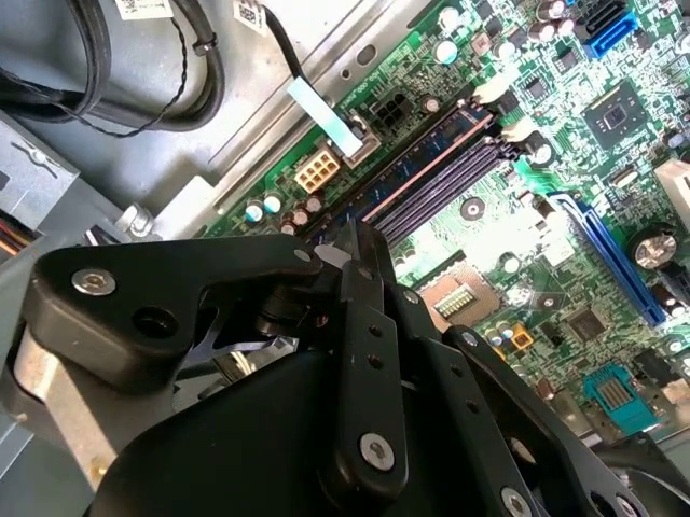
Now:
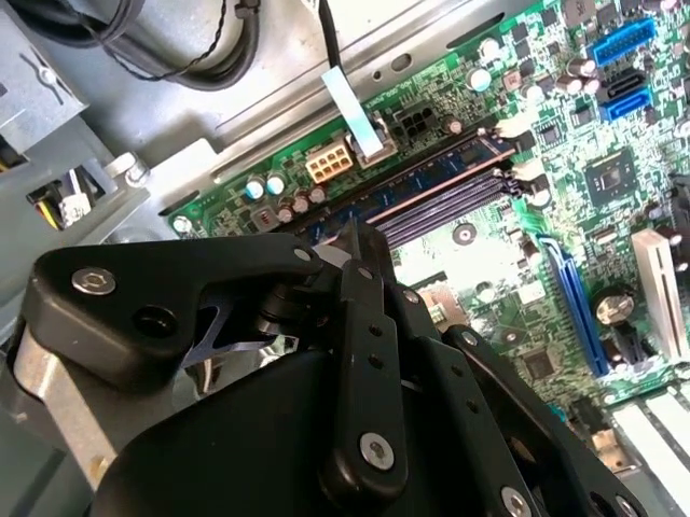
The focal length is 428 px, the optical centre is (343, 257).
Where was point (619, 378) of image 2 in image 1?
[681, 323]
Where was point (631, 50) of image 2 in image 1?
out of view
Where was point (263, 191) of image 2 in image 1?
[262, 212]
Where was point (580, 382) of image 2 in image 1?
[638, 335]
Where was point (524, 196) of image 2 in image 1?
[524, 157]
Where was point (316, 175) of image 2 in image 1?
[307, 185]
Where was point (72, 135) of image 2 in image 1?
[79, 201]
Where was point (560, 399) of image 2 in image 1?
[619, 356]
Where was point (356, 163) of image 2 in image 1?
[343, 165]
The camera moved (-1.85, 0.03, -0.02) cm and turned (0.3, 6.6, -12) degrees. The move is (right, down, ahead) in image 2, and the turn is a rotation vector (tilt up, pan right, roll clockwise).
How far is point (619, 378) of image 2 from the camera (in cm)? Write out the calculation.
Match in image 1: (681, 323)
Lens distortion: small
With the camera's turn undone = (681, 323) rotated by (-0.3, -6.6, 12) degrees = (589, 379)
Shift in x = 589 - 619 = -30 px
Pixels from centre = 589 - 343 = 246 px
Depth = (focal length * move right - pixels from centre * move ahead) / shift = (428 * (-1.85) - 246 * (-0.02)) / (-30) = (-791.8 - (-4.92)) / (-30) = -786.88 / (-30) = 26.2 cm
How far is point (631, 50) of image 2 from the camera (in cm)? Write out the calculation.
Match in image 1: out of view, so can't triangulate
Depth by eye ≈ 17.1 cm
